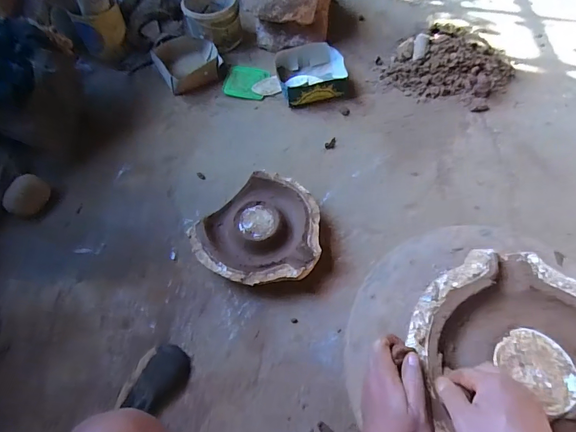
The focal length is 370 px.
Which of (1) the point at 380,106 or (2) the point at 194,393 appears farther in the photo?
(1) the point at 380,106

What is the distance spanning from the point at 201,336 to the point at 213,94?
742mm

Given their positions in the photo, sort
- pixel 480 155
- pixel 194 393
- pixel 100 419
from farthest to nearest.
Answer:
pixel 480 155 → pixel 194 393 → pixel 100 419

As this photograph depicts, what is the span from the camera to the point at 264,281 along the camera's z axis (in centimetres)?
77.3

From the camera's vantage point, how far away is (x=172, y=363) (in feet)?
2.451

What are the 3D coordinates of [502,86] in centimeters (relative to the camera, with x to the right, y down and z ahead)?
(66.4, -40.1, 113.2)

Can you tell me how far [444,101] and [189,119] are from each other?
2.527 feet

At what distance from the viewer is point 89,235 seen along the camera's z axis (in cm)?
93.1

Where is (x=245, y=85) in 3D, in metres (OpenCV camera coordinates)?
(-0.133, -0.412, 1.154)

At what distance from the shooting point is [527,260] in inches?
19.85

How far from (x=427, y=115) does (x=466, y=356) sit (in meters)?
0.809

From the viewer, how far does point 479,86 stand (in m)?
1.089

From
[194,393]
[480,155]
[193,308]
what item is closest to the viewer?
[194,393]

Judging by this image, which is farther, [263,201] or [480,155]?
[480,155]

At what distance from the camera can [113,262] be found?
0.883 meters

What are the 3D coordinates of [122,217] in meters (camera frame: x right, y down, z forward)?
(-0.431, 0.003, 0.953)

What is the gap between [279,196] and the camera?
2.886 feet

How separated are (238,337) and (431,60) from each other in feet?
3.192

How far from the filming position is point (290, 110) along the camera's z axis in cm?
110.9

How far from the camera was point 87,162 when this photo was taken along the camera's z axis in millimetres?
1040

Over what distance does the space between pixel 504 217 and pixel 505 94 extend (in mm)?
464

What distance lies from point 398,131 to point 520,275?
63.7 cm

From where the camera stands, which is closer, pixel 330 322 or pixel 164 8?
pixel 330 322
